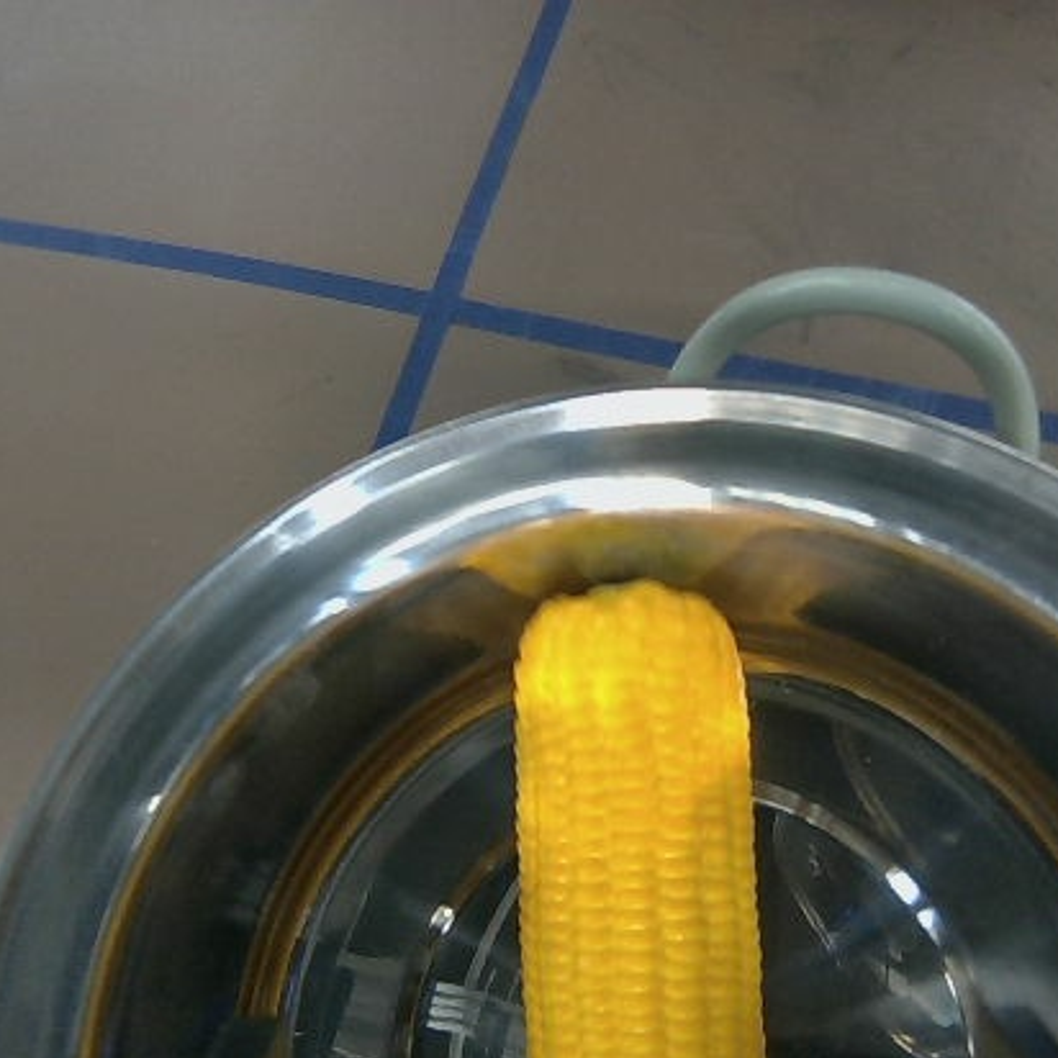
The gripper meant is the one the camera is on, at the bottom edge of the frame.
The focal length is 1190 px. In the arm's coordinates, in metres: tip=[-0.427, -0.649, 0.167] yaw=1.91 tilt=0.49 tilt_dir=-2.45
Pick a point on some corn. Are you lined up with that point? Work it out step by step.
Corn: pixel (633, 720)
Where the gripper would land: (659, 1047)
Gap right in the image ≈ -0.002 m
Gap up in the image ≈ 0.061 m
Image right, in the arm's axes = (cos(yaw), sin(yaw)) = (cos(1.91), sin(1.91)) = (-0.333, 0.943)
Image up, in the arm's axes = (-sin(yaw), cos(yaw)) = (-0.943, -0.333)
Move = gap right × image right + gap up × image up = -0.002 × (-0.333, 0.943) + 0.061 × (-0.943, -0.333) = (-0.057, -0.022) m
Goal = tip + move = (-0.427, -0.649) + (-0.057, -0.022) = (-0.484, -0.671) m
Distance to move = √((-0.057)² + (-0.022)²) = 0.061 m
Lined up (within 0.02 m)? 0.061 ≥ 0.02, so no
